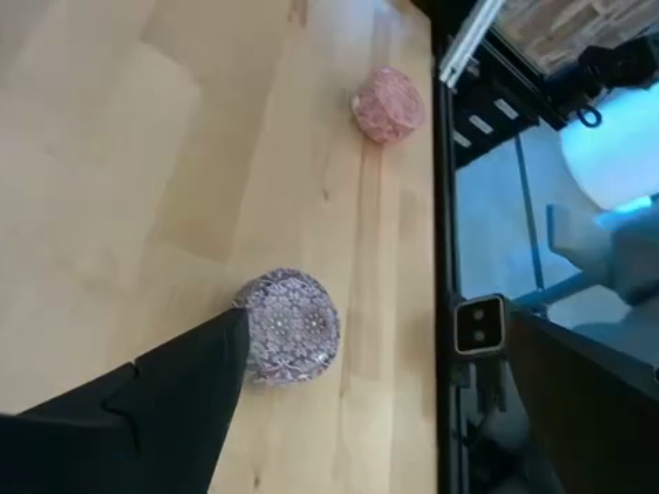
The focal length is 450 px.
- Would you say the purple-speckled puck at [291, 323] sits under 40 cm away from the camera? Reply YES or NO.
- YES.
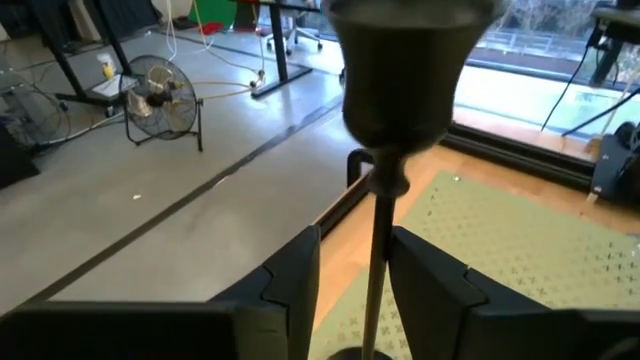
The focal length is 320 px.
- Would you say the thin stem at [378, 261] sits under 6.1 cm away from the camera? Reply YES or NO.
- NO.
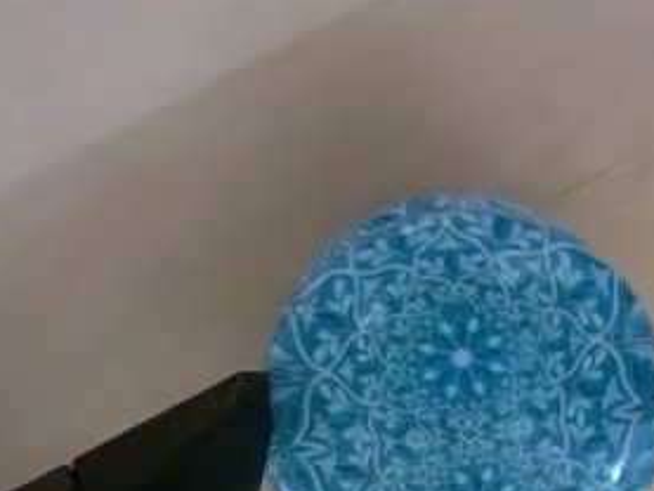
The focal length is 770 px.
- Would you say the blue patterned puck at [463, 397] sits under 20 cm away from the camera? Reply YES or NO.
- YES.
